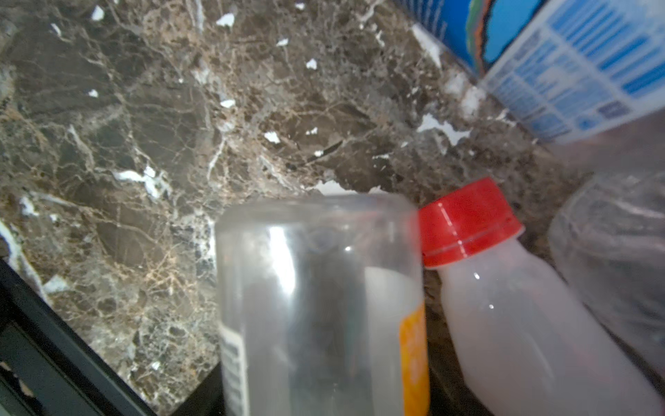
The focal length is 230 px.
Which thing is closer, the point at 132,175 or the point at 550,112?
the point at 550,112

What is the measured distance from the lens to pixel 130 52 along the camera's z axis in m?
0.114

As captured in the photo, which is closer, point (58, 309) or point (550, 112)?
point (550, 112)

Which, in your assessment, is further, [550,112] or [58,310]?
[58,310]

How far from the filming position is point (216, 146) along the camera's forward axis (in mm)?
108

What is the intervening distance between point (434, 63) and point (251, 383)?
117 mm

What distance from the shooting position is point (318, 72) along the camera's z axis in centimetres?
10.1

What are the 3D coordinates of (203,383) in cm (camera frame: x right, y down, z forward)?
(-3.7, 4.7, 6.9)

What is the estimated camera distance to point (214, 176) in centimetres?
10.9

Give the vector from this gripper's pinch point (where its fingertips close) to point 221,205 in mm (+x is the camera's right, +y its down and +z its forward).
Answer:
(-49, -55, 14)

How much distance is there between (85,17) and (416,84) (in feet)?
0.540

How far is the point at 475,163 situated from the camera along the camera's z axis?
3.65 inches

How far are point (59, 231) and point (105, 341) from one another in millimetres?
59

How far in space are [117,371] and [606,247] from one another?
22.2cm

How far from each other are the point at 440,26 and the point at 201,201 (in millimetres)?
114

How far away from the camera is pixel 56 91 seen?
0.120 m

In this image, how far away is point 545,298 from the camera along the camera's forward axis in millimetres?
60

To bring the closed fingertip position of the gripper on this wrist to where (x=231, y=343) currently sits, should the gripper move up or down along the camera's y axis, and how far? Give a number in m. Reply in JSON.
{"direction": "up", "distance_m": 0.024}

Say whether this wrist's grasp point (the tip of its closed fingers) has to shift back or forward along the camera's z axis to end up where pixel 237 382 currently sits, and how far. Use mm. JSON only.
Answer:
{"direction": "back", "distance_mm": 42}

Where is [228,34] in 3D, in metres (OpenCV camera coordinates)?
(-0.046, -0.077, 0.106)

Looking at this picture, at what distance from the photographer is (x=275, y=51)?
0.339 feet

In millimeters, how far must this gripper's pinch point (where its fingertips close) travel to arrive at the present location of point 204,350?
61

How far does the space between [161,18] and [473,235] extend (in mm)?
159

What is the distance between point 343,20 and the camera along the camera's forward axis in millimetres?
99

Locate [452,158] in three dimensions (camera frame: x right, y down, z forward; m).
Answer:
(0.050, -0.021, 0.094)
